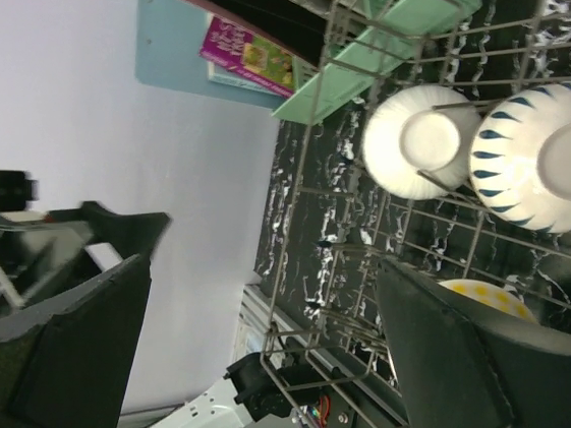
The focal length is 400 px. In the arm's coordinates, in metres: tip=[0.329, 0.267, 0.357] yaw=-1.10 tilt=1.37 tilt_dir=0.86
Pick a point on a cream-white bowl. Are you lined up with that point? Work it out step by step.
Cream-white bowl: pixel (527, 160)
Where the gripper would land if it went straight down: right of the picture
Gap right in the picture ≈ -0.003 m
Gap up in the picture ≈ 0.084 m
Picture right, in the arm's axes = (cos(yaw), sin(yaw)) = (cos(-1.10), sin(-1.10)) = (0.454, -0.891)
Picture up, in the arm's axes = (-sin(yaw), cos(yaw)) = (0.891, 0.454)
Move = gap right × picture right + gap up × picture up = -0.003 × (0.454, -0.891) + 0.084 × (0.891, 0.454) = (0.073, 0.041) m
New position = tip + move = (0.329, 0.267) + (0.073, 0.041) = (0.402, 0.308) m
Length of the move = √(0.073² + 0.041²) = 0.084 m
Lined up (within 0.02 m)? 0.084 ≥ 0.02, so no
